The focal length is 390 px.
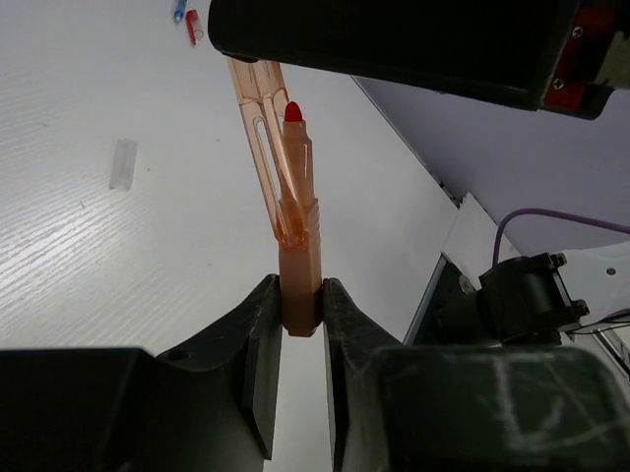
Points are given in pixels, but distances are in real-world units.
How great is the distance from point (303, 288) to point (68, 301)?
0.629ft

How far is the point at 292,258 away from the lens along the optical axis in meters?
0.120

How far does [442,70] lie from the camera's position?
8.0 cm

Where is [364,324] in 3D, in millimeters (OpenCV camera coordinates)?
(11, 20, 94)

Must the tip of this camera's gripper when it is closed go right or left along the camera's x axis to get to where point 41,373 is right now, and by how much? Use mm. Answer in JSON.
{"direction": "left", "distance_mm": 18}

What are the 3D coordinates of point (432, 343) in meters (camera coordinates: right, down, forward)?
(0.128, 0.114, 0.430)

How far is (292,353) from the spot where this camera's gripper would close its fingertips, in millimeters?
182

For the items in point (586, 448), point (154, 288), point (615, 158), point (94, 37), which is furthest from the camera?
point (615, 158)

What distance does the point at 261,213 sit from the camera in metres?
0.365

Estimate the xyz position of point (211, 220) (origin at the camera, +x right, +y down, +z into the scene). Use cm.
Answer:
(-9.1, -1.8, 32.7)

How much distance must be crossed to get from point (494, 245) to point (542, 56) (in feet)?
2.026

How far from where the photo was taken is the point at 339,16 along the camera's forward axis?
0.085m

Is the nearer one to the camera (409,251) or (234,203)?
(234,203)

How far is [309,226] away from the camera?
117mm

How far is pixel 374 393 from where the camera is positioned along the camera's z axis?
32mm

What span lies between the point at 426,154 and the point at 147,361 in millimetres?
683

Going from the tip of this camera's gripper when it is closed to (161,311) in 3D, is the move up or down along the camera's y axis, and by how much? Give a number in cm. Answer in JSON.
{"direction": "down", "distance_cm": 3.3}

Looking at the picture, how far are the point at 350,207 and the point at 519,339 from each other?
22.1 centimetres

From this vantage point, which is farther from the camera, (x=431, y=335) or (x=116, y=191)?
(x=431, y=335)

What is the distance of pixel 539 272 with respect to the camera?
34.9cm

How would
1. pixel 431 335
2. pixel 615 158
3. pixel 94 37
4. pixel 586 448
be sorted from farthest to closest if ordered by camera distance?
pixel 615 158, pixel 431 335, pixel 94 37, pixel 586 448

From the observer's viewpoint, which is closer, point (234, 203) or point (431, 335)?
point (234, 203)

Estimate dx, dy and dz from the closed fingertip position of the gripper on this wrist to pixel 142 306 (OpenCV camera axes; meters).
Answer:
(-0.115, 0.029, 0.115)

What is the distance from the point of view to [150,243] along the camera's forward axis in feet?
0.941

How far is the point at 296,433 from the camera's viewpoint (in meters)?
0.293

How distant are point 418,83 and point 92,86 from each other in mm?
321

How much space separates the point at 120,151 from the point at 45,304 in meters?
0.130
